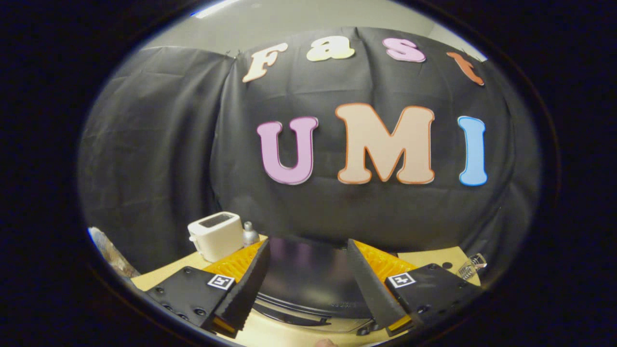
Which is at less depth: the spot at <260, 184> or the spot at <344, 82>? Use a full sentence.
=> Of the spot at <260, 184> and the spot at <344, 82>, the one in front from the camera's view is the spot at <344, 82>.
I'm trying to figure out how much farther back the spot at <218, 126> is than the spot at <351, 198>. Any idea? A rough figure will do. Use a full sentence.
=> Relative to the camera, the spot at <218, 126> is deeper than the spot at <351, 198> by 138 mm.
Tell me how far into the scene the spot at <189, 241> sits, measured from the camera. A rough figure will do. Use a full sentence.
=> The distance between the lens and the spot at <189, 241> is 537 mm.
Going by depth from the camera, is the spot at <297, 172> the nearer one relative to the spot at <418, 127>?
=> No
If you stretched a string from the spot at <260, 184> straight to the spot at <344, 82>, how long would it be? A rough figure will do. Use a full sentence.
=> The spot at <344, 82> lies at a distance from the spot at <260, 184> of about 624 mm.
